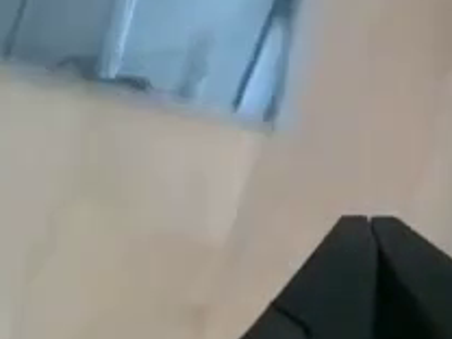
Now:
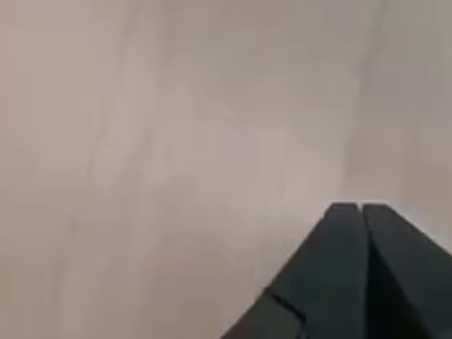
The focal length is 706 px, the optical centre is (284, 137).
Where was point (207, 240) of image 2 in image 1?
out of view
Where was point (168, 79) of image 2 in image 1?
out of view
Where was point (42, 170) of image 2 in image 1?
out of view
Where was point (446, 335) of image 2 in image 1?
on the gripper
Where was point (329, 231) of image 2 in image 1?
on the gripper
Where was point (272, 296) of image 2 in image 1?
on the gripper
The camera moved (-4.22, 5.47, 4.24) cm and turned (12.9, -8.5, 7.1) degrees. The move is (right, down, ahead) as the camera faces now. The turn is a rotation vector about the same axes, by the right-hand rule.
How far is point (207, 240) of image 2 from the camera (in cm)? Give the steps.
In image 1: out of view, so can't triangulate
Estimated depth ≈ 12.0 cm
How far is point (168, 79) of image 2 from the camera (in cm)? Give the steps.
In image 1: out of view, so can't triangulate
Estimated depth ≈ 12.7 cm
